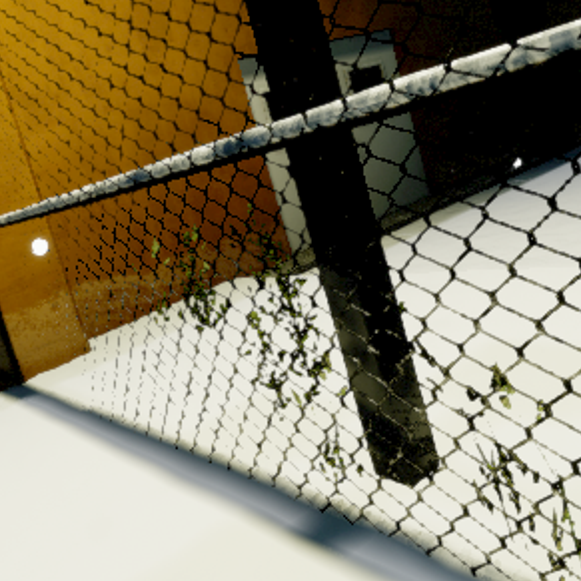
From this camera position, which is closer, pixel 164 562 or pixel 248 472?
pixel 164 562

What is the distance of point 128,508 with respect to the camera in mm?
2785

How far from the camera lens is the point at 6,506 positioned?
308cm

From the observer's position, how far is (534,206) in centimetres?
763

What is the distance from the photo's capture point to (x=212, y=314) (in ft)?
19.3

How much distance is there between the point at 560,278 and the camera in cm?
440

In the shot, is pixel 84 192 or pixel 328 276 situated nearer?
pixel 328 276

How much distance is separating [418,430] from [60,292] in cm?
392

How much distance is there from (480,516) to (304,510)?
2.05 feet

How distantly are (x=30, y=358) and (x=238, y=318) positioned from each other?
6.02 ft

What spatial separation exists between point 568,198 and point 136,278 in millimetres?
4804

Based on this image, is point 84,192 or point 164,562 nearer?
point 164,562

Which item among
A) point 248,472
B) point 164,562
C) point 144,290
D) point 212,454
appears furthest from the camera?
point 144,290

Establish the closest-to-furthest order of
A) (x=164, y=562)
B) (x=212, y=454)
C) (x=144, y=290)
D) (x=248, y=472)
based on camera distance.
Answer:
(x=164, y=562)
(x=248, y=472)
(x=212, y=454)
(x=144, y=290)

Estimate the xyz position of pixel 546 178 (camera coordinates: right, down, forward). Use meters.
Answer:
(3.35, -1.56, 9.23)

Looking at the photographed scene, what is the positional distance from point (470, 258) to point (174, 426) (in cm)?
358

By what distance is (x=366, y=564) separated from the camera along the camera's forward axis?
84.4 inches

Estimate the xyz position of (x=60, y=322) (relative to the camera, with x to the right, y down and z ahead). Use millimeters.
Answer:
(-2074, 276, 5483)

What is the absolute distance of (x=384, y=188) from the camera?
364 inches

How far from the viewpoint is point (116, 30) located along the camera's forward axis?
6.34m

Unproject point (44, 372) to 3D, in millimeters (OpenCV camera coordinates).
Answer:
(-2175, 708, 5388)

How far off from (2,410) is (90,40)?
3.80m

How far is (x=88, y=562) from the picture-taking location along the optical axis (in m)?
2.45
